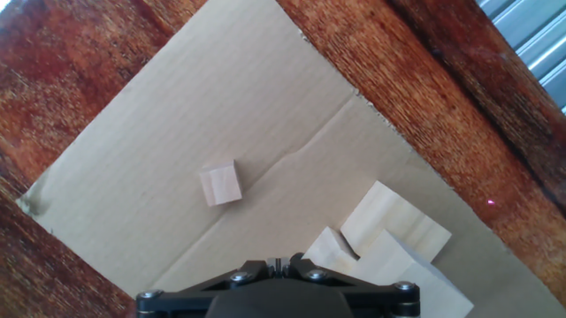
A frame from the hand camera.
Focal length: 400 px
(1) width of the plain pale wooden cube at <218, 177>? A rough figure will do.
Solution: 30 millimeters
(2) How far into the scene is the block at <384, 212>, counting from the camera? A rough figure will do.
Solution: 334 millimeters
